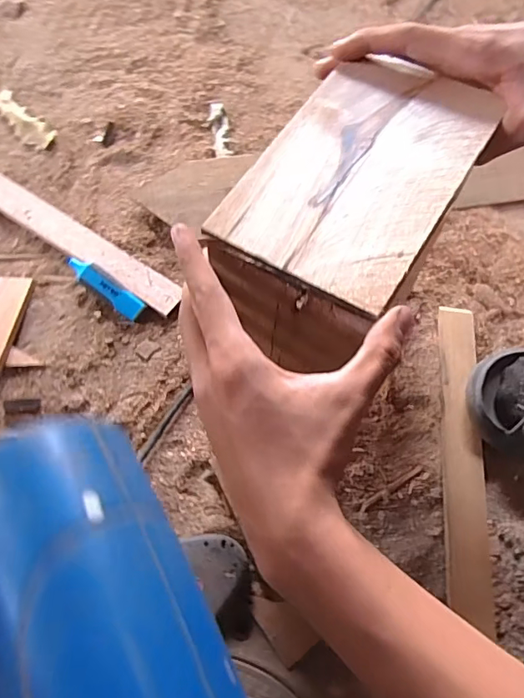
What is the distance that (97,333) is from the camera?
516 millimetres

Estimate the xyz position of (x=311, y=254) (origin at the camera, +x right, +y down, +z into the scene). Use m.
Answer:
(0.028, -0.052, 0.282)

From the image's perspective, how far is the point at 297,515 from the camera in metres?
0.23

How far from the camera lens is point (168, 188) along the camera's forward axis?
58.6 centimetres

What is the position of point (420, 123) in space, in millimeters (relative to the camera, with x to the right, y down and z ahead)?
(101, -143, 329)

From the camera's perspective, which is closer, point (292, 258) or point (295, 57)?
point (292, 258)

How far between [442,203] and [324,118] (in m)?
0.10

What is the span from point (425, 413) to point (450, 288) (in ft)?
0.52

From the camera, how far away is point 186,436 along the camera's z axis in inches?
18.87

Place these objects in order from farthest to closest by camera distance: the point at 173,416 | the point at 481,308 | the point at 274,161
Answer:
the point at 481,308, the point at 173,416, the point at 274,161

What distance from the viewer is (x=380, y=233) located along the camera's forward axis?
29.0cm

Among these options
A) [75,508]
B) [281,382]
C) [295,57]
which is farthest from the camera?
[295,57]

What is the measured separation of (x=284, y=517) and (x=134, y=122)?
0.61 m

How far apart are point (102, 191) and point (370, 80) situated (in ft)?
1.25

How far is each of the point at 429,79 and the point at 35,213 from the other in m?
0.44

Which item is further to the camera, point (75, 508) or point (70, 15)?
point (70, 15)

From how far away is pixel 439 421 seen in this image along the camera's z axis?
493 mm

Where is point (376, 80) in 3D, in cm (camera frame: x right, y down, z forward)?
(7.7, -17.9, 34.8)

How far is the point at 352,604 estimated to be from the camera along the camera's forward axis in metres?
0.21

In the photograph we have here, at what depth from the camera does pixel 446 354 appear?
525mm

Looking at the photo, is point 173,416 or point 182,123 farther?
point 182,123

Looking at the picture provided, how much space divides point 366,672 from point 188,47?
806 mm

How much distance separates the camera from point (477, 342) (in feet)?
1.75
